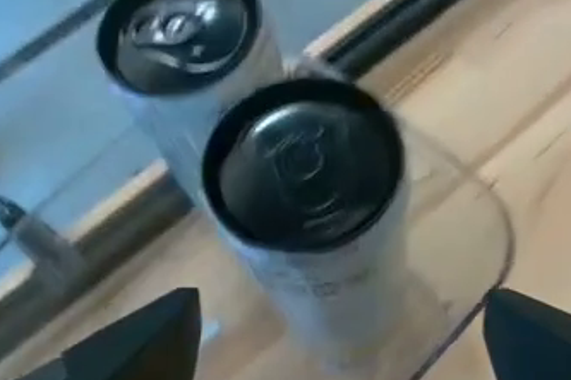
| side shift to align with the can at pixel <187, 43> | 4.5cm left. |
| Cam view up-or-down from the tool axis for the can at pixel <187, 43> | Up. |
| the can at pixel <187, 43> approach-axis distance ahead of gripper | 8.3cm. |
